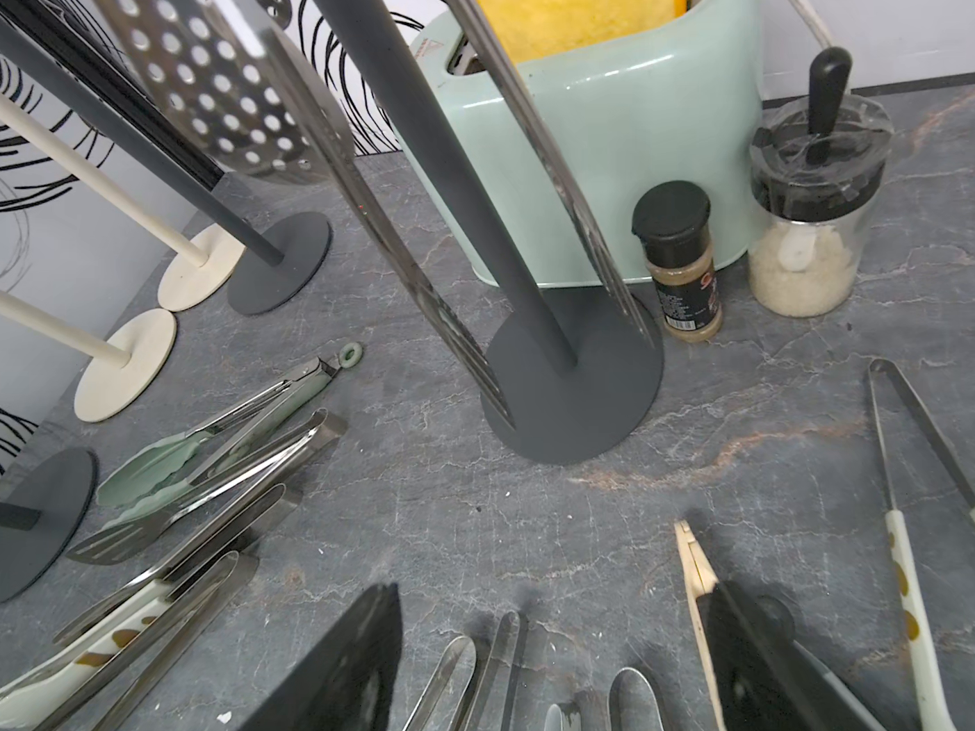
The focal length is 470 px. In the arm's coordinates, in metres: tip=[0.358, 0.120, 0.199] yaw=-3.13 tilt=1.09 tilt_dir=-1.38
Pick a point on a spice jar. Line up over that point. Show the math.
Spice jar: at (670, 219)
Spot straight below the gripper: (671, 654)
Gap right in the image ~ 0.037 m
Gap up in the image ~ 0.176 m
Image right, in the arm's axes = (cos(yaw), sin(yaw)) = (cos(-3.13), sin(-3.13)) = (-1.000, -0.012)
Image up, in the arm's axes = (-sin(yaw), cos(yaw)) = (0.012, -1.000)
Move = gap right * image right + gap up * image up = 0.037 * (-1.000, -0.012) + 0.176 * (0.012, -1.000) = (-0.035, -0.176) m
New position = tip + move = (0.358, 0.120) + (-0.035, -0.176) = (0.323, -0.056) m
Length of the move = sqrt((-0.035)**2 + (-0.176)**2) = 0.179 m
Lined up before the move (within 0.02 m)? 0.179 >= 0.02, so no
